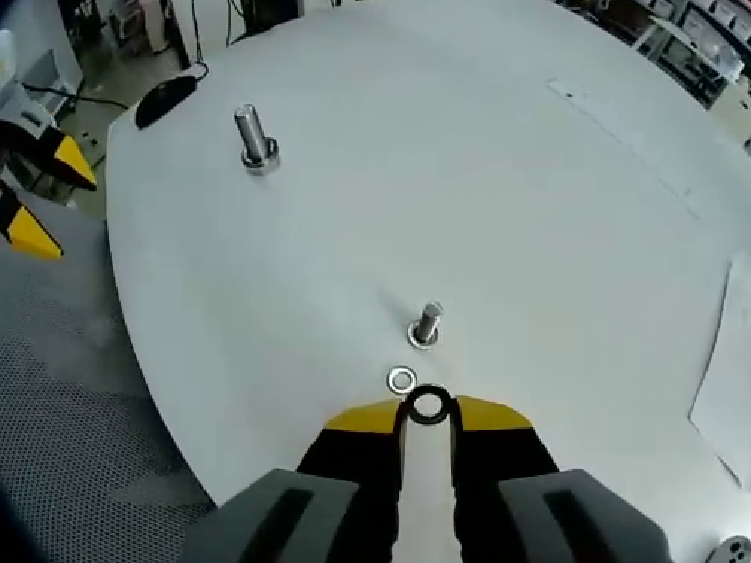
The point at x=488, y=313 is 0.0 centimeters above the table.
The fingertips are 7.4 centimeters off the table.
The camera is 21.2 centimeters above the table.
